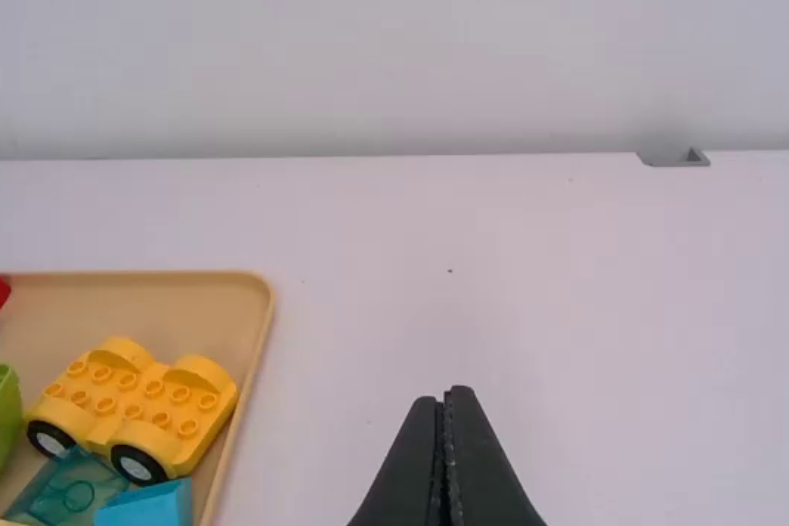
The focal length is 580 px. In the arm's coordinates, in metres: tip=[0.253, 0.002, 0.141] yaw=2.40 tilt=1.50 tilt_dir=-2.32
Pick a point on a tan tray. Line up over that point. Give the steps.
Tan tray: at (223, 316)
Going straight down, the gripper lands: below the image
Error right in the image: about -0.141 m
Error up in the image: about 0.225 m
Image right, in the arm's axes = (cos(yaw), sin(yaw)) = (cos(2.40), sin(2.40)) = (-0.737, 0.675)
Image up, in the arm's axes = (-sin(yaw), cos(yaw)) = (-0.675, -0.737)
Move = error right * image right + error up * image up = -0.141 * (-0.737, 0.675) + 0.225 * (-0.675, -0.737) = (-0.048, -0.261) m
Target = tip + move = (0.253, 0.002) + (-0.048, -0.261) = (0.205, -0.259) m
Distance to move = sqrt((-0.048)^2 + (-0.261)^2) = 0.265 m
Lined up before moving (within 0.02 m)? 0.265 >= 0.02, so no
